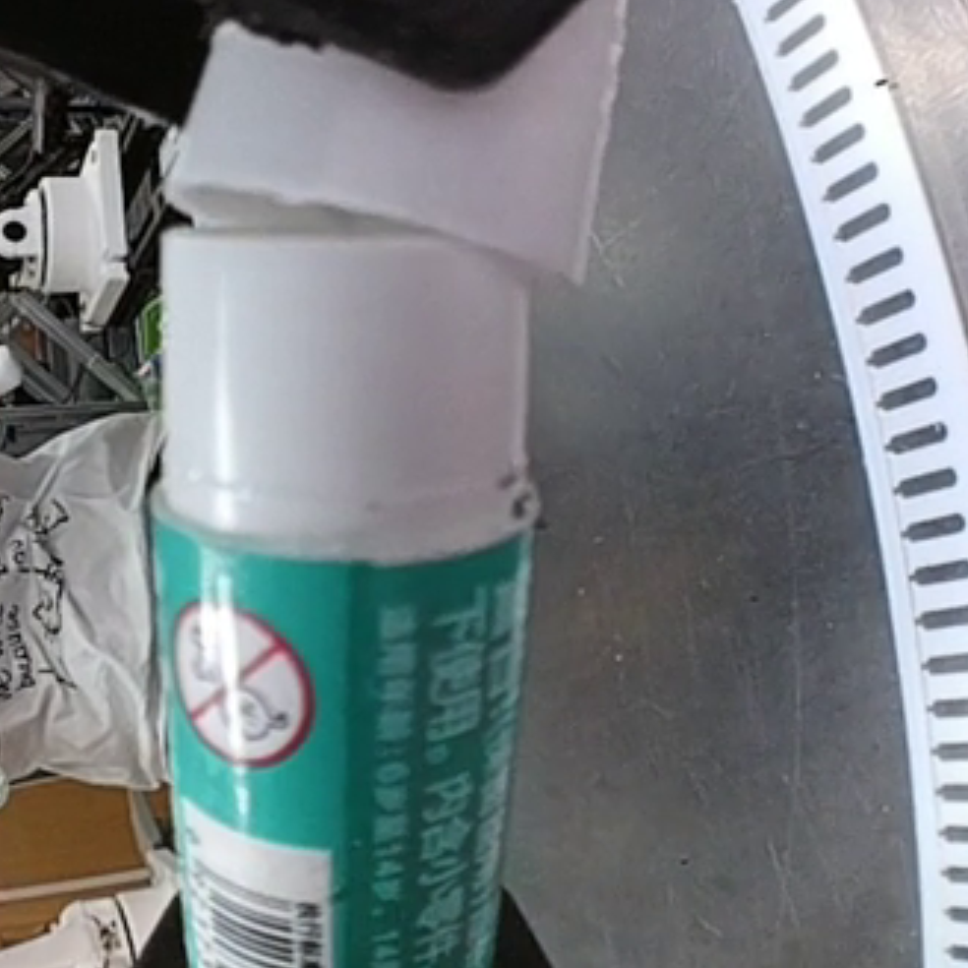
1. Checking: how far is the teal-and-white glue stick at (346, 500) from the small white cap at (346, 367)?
about 7 millimeters
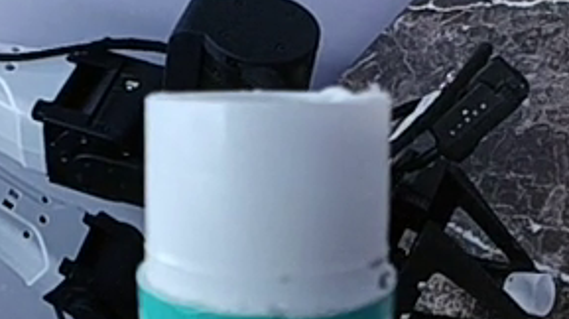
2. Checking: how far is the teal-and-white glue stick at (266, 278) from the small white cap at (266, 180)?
about 7 millimeters
